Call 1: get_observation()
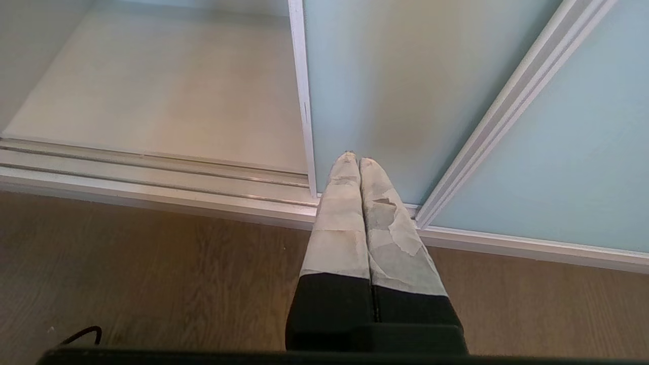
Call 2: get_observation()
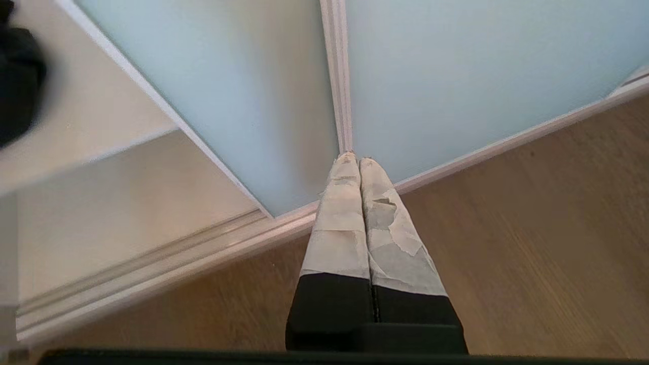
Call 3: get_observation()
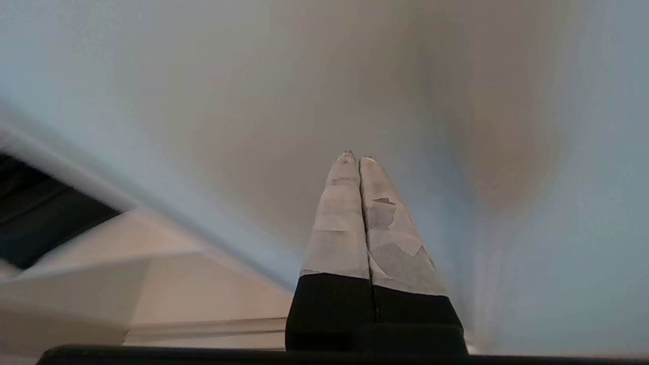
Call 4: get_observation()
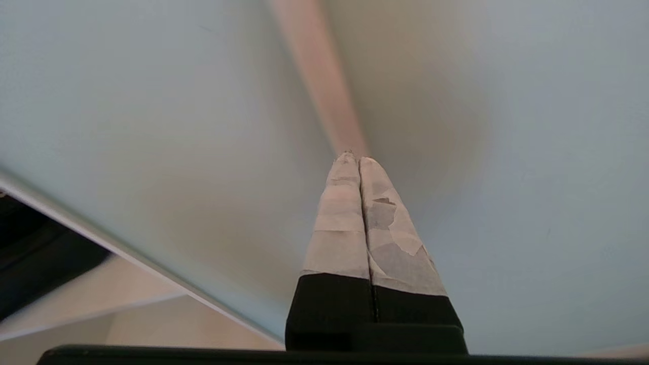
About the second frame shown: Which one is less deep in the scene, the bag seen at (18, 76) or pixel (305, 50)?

pixel (305, 50)

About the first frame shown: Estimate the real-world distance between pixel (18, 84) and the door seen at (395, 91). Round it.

91 centimetres

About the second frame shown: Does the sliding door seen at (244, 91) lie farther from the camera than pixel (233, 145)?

no

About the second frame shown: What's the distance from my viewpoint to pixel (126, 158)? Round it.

104 centimetres

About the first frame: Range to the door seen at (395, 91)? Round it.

38 centimetres

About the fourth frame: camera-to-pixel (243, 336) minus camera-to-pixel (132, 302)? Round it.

40 centimetres

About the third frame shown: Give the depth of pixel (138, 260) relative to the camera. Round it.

45 centimetres

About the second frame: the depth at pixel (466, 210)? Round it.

99 centimetres

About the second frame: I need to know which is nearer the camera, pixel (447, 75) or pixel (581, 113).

pixel (447, 75)

